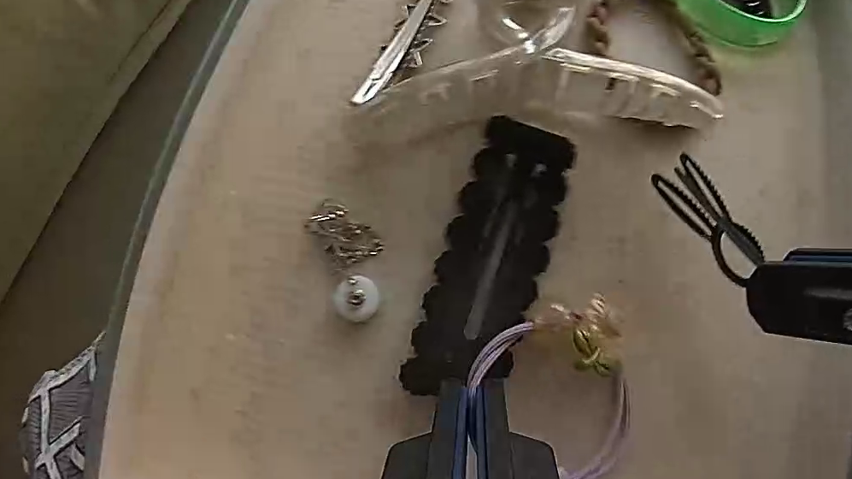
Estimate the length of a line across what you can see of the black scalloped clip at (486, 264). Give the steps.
Physical size ~ 2.6 cm
Endpoints: (445, 250), (535, 281)
Size in pixels = sqrt((535 - 445)**2 + (281 - 250)**2) = 95 px
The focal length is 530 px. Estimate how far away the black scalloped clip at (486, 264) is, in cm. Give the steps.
Depth = focal length * physical size / size in pixels = 530 * 2.6 / 95 = 14.5 cm
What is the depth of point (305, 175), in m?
0.152
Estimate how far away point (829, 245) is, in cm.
16.2
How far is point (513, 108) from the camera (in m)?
0.155
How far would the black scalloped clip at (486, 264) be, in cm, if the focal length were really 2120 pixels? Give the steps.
Depth = focal length * physical size / size in pixels = 2120 * 2.6 / 95 = 58.0 cm
